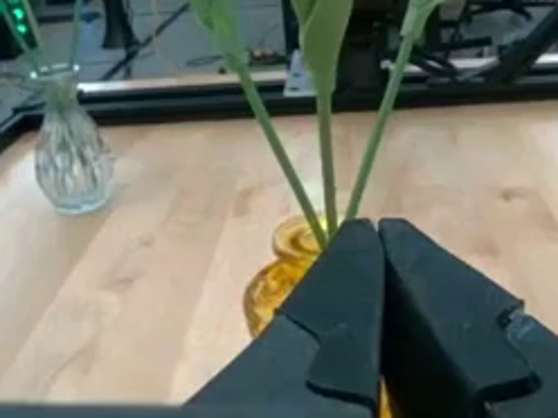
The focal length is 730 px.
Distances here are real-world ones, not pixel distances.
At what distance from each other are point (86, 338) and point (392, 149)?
32.9 centimetres

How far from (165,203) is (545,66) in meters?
0.44

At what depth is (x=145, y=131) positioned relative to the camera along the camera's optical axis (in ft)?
2.49

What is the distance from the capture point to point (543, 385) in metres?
0.06

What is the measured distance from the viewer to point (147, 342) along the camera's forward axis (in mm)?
421

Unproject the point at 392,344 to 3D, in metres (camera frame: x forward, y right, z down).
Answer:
(0.089, 0.014, 0.016)

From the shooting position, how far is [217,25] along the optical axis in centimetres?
27.5

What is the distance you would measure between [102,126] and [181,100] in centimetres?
8.9

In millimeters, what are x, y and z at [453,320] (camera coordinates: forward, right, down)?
(73, 17, 11)

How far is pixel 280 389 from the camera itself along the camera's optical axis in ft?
0.20

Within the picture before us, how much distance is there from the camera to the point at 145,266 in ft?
1.64

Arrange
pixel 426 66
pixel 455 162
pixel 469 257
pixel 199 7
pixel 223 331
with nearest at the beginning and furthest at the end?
1. pixel 199 7
2. pixel 223 331
3. pixel 469 257
4. pixel 455 162
5. pixel 426 66

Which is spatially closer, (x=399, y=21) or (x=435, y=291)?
(x=435, y=291)

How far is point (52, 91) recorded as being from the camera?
0.56 meters

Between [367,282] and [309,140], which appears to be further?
[309,140]

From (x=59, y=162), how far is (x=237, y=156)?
0.17 meters

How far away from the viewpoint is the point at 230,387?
0.205ft
